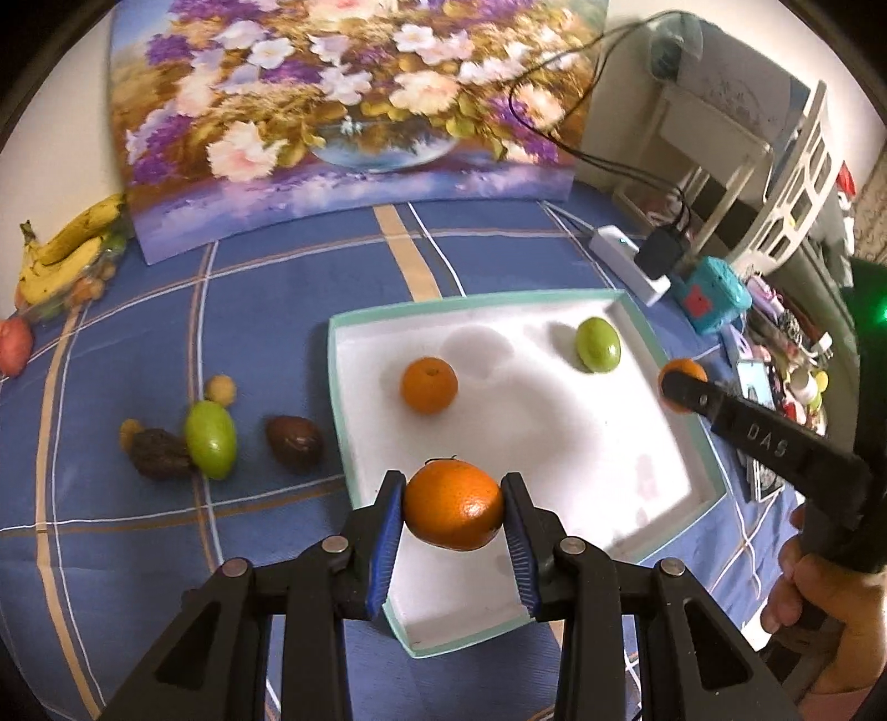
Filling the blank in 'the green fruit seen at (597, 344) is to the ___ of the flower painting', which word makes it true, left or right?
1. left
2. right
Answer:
2. right
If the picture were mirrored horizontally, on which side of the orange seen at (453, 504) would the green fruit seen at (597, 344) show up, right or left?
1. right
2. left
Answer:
2. left
